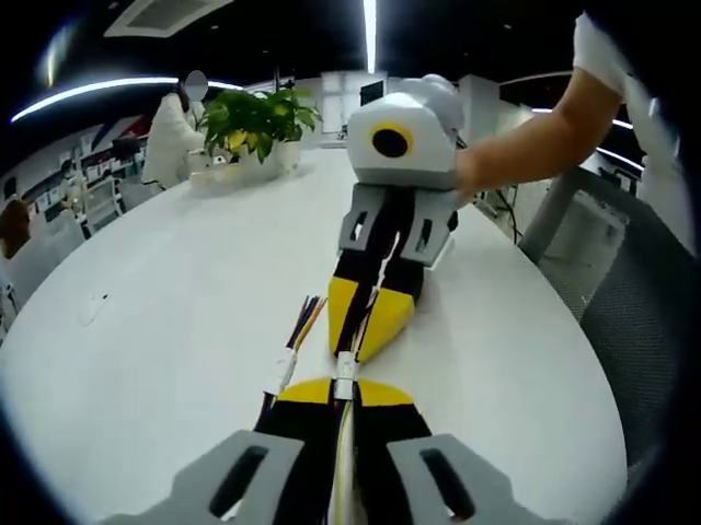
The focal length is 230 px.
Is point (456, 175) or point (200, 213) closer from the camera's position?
point (456, 175)

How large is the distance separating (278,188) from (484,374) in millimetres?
562

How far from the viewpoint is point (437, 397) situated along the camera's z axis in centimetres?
12.0

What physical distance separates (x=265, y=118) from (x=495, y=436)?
0.73 meters

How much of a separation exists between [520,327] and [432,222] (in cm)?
13.0

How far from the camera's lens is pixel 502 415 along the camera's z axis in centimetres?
10.1

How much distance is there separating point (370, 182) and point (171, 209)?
1.992ft

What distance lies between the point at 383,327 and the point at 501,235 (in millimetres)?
316

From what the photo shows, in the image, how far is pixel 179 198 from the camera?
0.58m

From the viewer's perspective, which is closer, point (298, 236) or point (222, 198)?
point (298, 236)

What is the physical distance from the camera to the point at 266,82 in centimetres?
370.6

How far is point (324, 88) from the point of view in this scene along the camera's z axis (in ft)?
12.95

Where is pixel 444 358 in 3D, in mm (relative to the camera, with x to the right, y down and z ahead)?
(68, 61, 145)

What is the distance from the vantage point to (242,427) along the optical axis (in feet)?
0.34

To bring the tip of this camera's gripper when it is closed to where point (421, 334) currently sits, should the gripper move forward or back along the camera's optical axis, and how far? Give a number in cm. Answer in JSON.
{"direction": "forward", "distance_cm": 4.0}

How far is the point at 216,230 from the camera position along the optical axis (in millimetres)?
335

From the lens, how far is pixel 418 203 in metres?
0.15

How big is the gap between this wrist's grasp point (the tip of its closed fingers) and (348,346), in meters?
0.02

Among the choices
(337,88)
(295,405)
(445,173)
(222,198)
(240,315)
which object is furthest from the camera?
(337,88)

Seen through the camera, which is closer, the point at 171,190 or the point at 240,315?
the point at 240,315

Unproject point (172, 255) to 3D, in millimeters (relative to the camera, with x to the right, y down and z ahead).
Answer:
(-258, -24, 269)

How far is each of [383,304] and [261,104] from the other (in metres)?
0.64

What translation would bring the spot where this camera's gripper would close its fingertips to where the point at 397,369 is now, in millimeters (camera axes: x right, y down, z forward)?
(35, 14, 16)

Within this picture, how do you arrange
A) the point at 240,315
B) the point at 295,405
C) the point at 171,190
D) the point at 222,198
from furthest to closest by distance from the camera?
the point at 171,190
the point at 222,198
the point at 240,315
the point at 295,405

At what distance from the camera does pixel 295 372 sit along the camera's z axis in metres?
0.14

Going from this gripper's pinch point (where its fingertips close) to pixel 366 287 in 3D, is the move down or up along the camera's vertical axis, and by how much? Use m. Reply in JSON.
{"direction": "up", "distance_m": 0.040}

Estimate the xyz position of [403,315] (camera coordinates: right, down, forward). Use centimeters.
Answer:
(3.2, 2.5, 12.9)
